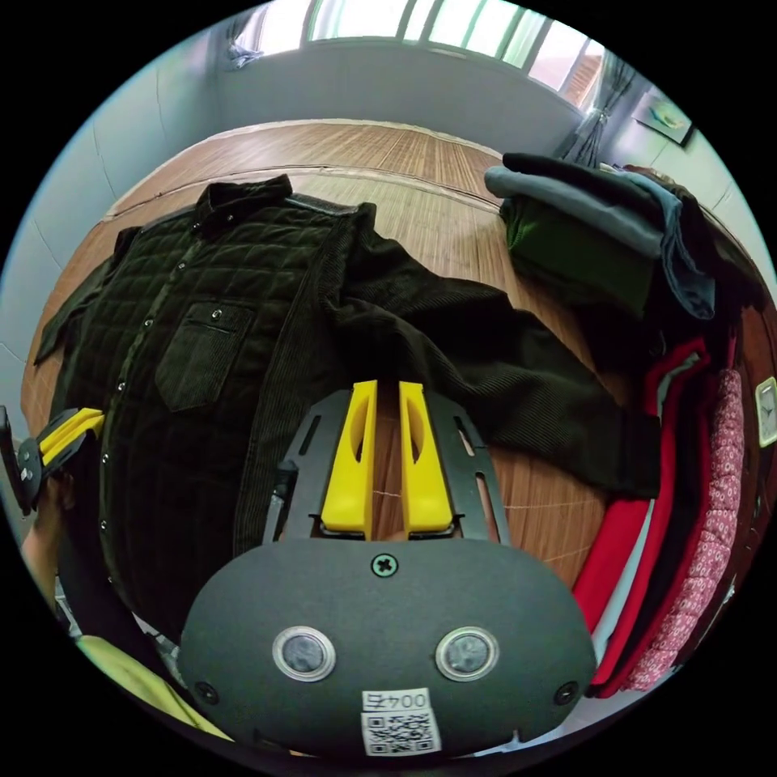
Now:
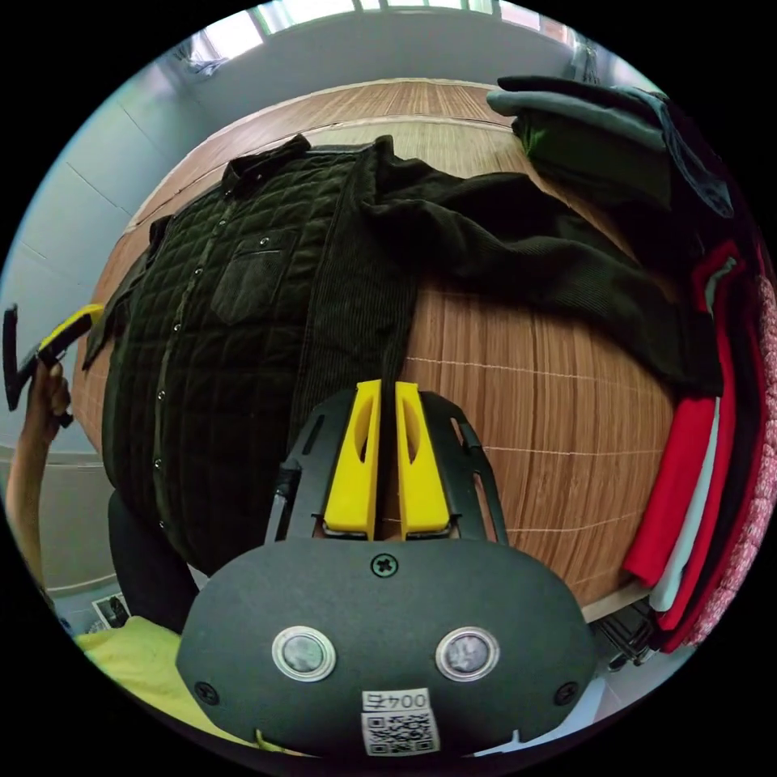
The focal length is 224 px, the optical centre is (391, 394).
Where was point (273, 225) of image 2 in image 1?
[229, 293]
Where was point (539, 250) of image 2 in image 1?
[497, 386]
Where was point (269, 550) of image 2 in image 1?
on the gripper
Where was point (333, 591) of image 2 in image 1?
on the gripper
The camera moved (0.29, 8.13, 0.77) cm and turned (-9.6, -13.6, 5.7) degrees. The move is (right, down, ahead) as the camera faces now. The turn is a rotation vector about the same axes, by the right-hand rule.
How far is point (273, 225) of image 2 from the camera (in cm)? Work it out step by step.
In image 1: (229, 293)
Lens distortion: too large to triangulate
Depth: about 21.8 cm
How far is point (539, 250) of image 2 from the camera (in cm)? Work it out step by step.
In image 1: (497, 386)
Lens distortion: too large to triangulate
Depth: about 15.2 cm
